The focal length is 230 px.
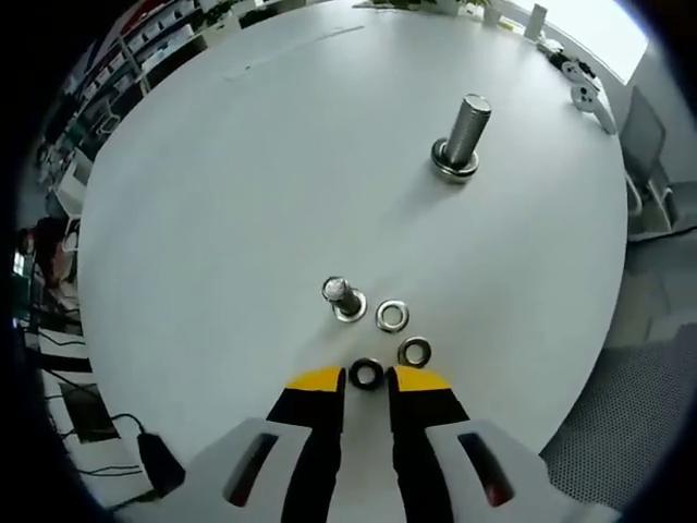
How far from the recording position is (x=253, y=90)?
8.05 inches

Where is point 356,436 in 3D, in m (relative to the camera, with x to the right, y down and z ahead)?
(-0.004, 0.102, 0.111)

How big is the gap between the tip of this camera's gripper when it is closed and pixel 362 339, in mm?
9

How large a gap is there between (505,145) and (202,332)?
0.30 meters

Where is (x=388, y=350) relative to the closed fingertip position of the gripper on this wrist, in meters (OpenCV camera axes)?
(0.017, -0.003, 0.000)

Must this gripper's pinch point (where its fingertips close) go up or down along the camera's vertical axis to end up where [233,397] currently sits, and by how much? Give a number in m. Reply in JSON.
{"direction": "down", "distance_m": 0.037}

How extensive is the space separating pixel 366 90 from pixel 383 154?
0.10 m

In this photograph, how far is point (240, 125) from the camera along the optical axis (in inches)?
7.20

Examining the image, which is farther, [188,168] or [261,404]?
[188,168]

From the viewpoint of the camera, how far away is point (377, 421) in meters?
0.11

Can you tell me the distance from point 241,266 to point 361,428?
129mm

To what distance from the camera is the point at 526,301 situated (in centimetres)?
12.7

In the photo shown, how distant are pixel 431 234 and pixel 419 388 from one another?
94 millimetres

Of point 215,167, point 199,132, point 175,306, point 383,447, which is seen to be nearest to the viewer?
point 383,447

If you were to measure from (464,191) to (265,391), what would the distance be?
0.19 meters

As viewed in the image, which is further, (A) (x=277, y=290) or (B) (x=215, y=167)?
(B) (x=215, y=167)

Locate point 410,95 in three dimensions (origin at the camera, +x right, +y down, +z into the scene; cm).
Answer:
(4.7, -17.3, 18.3)

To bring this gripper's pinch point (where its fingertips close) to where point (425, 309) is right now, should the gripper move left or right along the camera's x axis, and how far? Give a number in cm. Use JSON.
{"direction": "right", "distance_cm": 3.9}

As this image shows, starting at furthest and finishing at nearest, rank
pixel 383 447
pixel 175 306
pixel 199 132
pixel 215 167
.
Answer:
pixel 199 132
pixel 215 167
pixel 175 306
pixel 383 447

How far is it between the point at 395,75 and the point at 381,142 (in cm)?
12.7

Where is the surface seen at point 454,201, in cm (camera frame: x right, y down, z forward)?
(6.4, -4.6, 14.7)

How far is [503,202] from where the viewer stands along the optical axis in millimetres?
147

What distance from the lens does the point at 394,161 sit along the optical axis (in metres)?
0.16

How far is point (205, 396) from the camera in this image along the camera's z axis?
4.63 inches

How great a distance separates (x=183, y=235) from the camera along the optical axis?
15.1cm

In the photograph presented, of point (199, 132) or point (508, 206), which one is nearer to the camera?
point (508, 206)

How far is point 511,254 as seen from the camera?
13.6 centimetres
